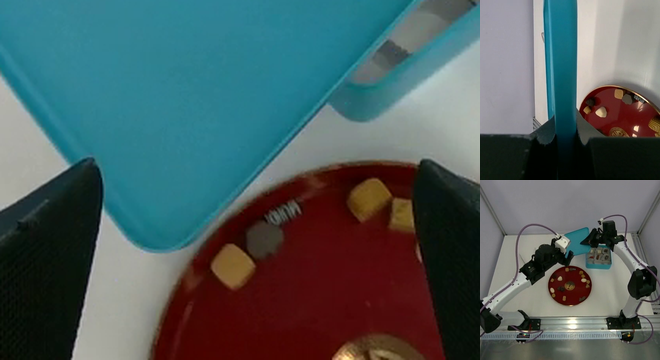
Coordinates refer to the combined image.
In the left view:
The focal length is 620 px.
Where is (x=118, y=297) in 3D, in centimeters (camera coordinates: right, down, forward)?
(-8.6, 8.3, 45.9)

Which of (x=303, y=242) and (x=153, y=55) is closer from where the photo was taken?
(x=153, y=55)

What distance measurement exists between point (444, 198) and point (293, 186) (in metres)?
0.316

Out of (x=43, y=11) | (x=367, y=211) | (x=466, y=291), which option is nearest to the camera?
(x=466, y=291)

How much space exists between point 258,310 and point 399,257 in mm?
104

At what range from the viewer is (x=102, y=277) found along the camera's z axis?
1.526 ft

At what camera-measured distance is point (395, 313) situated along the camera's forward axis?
1.395 feet

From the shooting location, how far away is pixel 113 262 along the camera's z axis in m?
0.468

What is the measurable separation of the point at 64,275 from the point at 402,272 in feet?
1.118

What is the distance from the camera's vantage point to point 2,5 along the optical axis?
0.310 meters

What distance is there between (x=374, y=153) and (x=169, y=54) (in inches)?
9.41

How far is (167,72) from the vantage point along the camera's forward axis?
10.63 inches

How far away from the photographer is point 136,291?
0.458 m

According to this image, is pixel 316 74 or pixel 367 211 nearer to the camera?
pixel 316 74

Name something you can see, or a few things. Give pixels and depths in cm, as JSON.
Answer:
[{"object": "tan chocolate", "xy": [232, 266], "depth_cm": 44.0}, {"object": "plate", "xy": [301, 338], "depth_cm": 42.8}]

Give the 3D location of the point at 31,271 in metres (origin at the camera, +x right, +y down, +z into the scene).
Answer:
(-0.036, 0.015, 0.111)

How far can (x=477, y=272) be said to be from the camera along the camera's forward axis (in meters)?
0.111

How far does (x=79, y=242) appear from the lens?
0.138 meters
